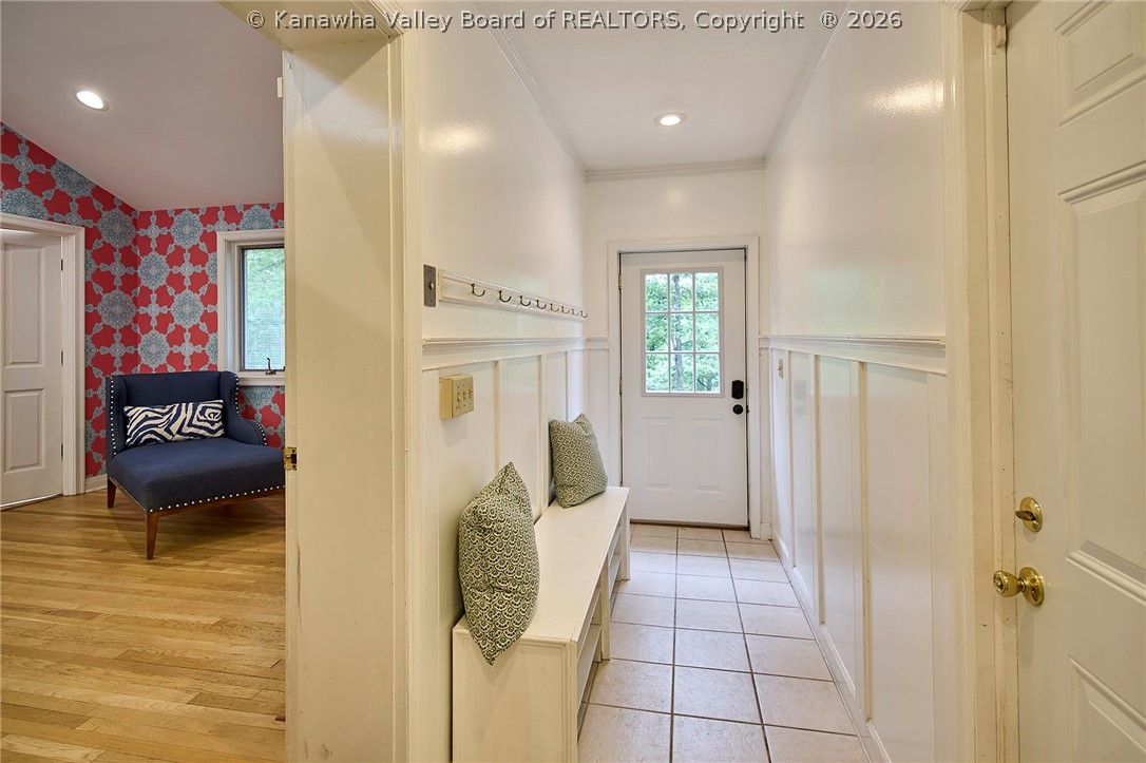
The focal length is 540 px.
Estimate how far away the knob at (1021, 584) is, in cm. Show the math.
Endpoints: (992, 576), (1045, 591)
Actual span ≈ 10.5 cm
Span in pixels = √((1045 − 992)² + (591 − 576)²) = 55 px
Depth = focal length × actual span ÷ span in pixels = 540 × 10.5 ÷ 55 = 103.1 cm
